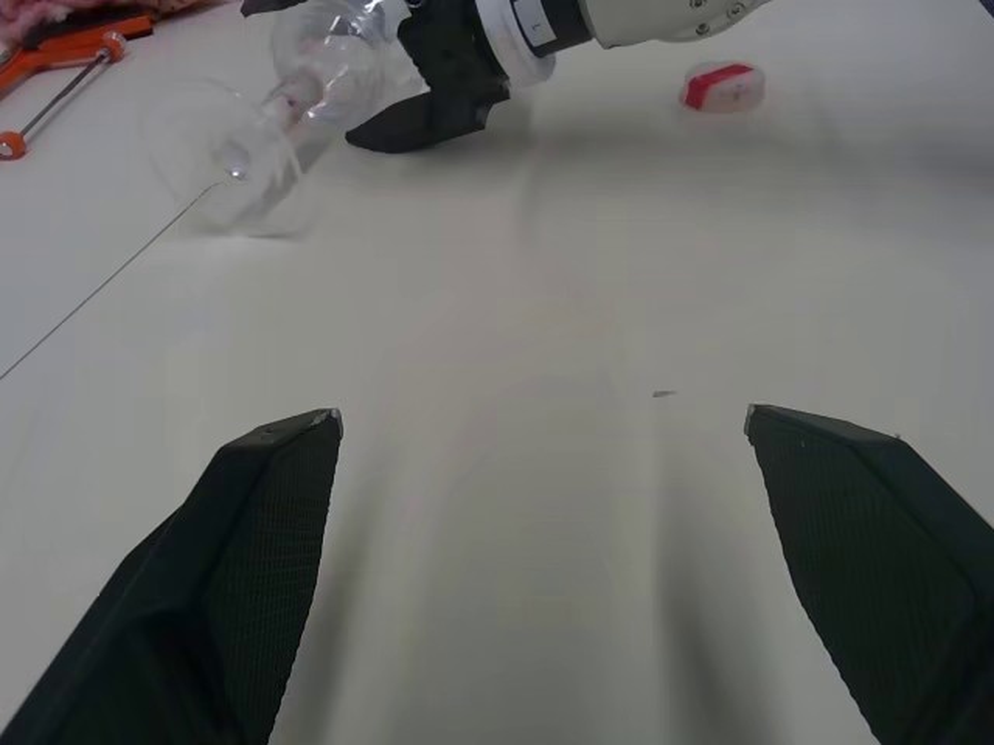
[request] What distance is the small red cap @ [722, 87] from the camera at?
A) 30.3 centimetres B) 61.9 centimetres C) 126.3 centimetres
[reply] A) 30.3 centimetres
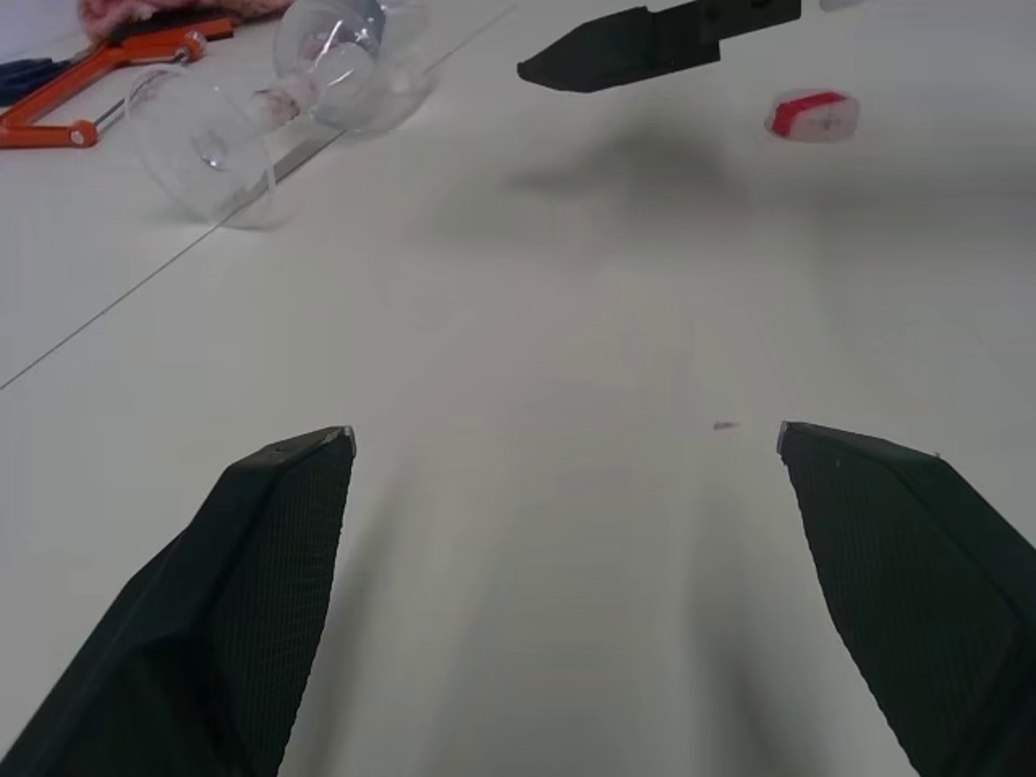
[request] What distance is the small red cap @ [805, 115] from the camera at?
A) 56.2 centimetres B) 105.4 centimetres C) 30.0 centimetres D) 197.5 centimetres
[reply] C) 30.0 centimetres
